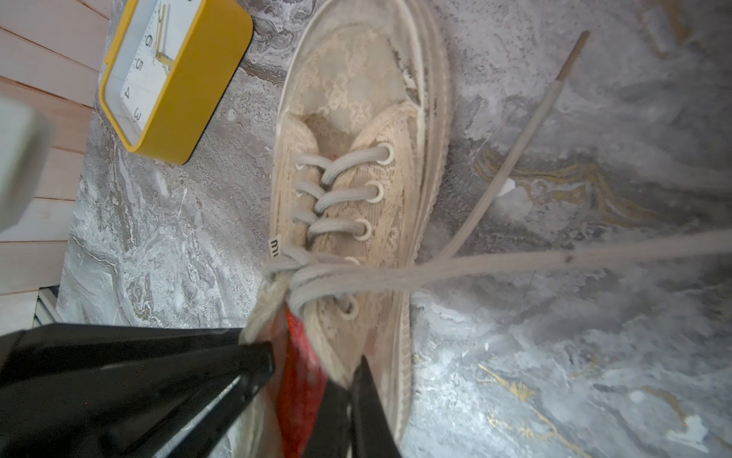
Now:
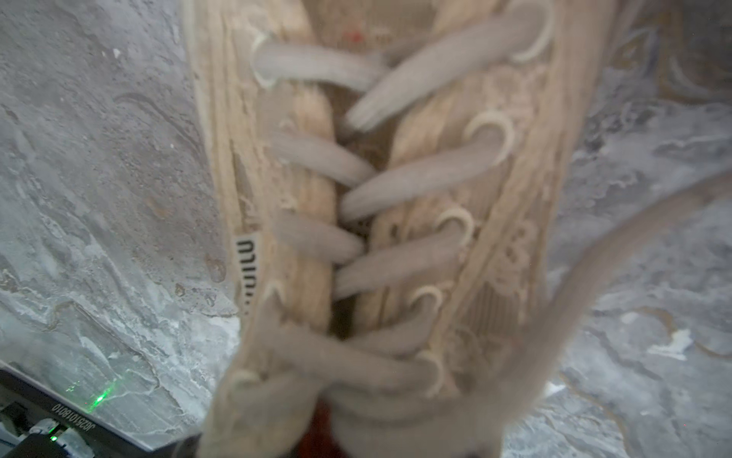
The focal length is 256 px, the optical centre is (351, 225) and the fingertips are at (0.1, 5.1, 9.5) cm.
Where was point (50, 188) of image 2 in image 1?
[202, 247]
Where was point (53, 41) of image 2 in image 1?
[239, 168]
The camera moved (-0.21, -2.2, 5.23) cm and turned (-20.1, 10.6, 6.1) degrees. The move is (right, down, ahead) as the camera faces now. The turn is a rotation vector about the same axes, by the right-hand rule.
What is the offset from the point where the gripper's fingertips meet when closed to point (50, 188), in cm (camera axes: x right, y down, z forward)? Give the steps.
Match in image 1: (202, 247)
Lens distortion: small
With the camera's turn undone = (202, 247) rotated by (20.1, -10.6, -6.1) degrees = (124, 174)
Disparity in x = 124 − 50 = 74 px
Pixels from centre = 124 − 351 = -227 px
Depth = (focal length × move right − pixels from centre × move ahead) / disparity = (256 × (-0.21) − (-227) × 5.23) / 74 = (-53.76 − (-1187.21)) / 74 = 1133.45 / 74 = 15.3 cm
Right of the camera ≈ -18.1 cm
Down from the camera ≈ -2.1 cm
From the fingertips = (right, down, depth) − fingertips = (-18.1, -2.1, 15.3) − (0.1, 5.1, 9.5) = (-18.2, -7.2, 5.8) cm
Between the fingers? no
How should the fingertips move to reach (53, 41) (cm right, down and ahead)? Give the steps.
Match in image 1: (239, 168)
Lens distortion: small
With the camera's turn undone = (239, 168) rotated by (20.1, -10.6, -6.1) degrees = (139, 66)
Disparity in x = 139 − 53 = 86 px
Pixels from centre = 139 − 351 = -212 px
Depth = (focal length × move right − pixels from centre × move ahead) / disparity = (256 × (-0.21) − (-212) × 5.23) / 86 = (-53.76 − (-1108.76)) / 86 = 1055 / 86 = 12.3 cm
Right of the camera ≈ -14.4 cm
Down from the camera ≈ -8.3 cm
From the fingertips = (right, down, depth) − fingertips = (-14.4, -8.3, 12.3) − (0.1, 5.1, 9.5) = (-14.5, -13.4, 2.8) cm
Between the fingers? no
